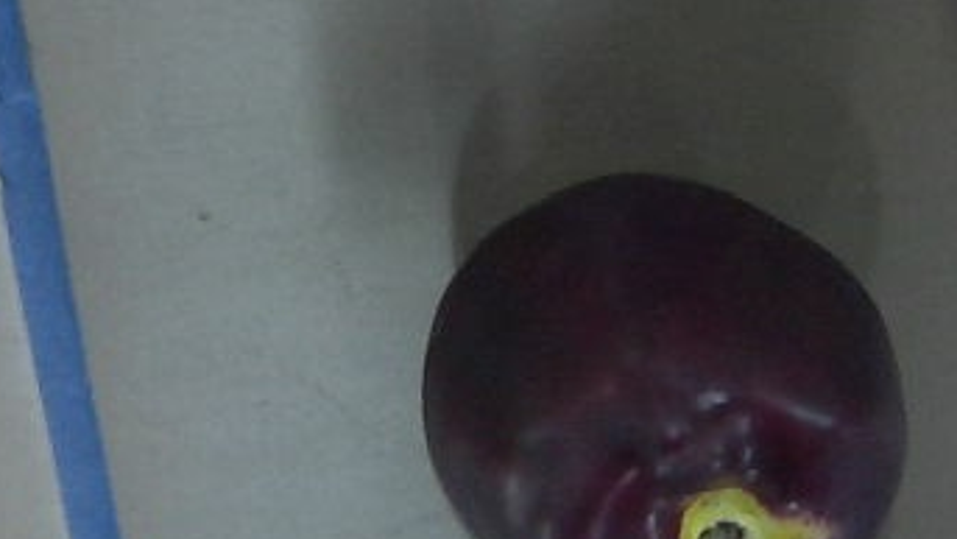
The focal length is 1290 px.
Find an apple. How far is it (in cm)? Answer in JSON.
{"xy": [665, 411], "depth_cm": 18.2}
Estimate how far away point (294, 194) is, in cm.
24.3
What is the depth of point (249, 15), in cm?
23.2
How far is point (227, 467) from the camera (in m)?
0.258
